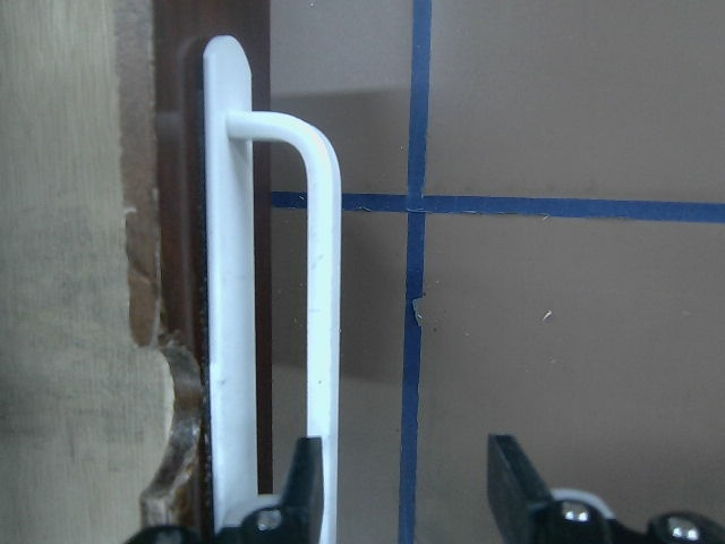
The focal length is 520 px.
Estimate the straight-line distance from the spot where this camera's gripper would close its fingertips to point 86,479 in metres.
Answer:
0.128

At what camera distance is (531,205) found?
0.283 meters

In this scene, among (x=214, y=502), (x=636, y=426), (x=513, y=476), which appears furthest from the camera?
(x=636, y=426)

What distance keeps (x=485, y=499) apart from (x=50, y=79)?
0.301m

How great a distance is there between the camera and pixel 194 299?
142 millimetres

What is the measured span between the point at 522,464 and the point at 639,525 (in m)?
0.211

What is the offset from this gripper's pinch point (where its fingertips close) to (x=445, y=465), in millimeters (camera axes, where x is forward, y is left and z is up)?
(152, -35, -57)

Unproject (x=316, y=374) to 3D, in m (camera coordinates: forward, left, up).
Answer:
(0.156, 0.016, -0.031)

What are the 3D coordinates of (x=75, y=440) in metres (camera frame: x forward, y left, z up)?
(0.199, 0.112, -0.066)

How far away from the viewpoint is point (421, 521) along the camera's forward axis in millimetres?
320

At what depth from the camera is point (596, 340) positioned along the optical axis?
0.283 meters

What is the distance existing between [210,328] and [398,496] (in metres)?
0.221

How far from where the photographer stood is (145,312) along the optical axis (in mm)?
131

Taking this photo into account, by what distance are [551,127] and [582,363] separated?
12.8 centimetres

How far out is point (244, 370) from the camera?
0.511 ft

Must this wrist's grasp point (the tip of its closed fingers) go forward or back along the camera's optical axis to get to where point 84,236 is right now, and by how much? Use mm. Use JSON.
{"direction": "forward", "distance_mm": 42}

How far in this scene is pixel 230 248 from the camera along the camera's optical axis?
5.86 inches

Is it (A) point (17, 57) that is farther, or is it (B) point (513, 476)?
(A) point (17, 57)

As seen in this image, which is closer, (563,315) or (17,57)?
(17,57)

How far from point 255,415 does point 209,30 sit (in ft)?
0.368

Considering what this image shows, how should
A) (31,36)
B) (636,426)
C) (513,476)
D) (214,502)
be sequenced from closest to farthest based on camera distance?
(513,476)
(214,502)
(31,36)
(636,426)

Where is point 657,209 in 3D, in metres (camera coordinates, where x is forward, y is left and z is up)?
(0.268, -0.148, 0.031)

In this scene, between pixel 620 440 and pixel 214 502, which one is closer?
pixel 214 502

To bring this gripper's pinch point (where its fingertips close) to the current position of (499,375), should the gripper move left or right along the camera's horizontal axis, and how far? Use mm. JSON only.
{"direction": "right", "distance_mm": 63}

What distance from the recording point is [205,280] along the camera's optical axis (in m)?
0.147

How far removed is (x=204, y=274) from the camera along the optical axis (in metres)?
0.146

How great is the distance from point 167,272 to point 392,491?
9.54 inches
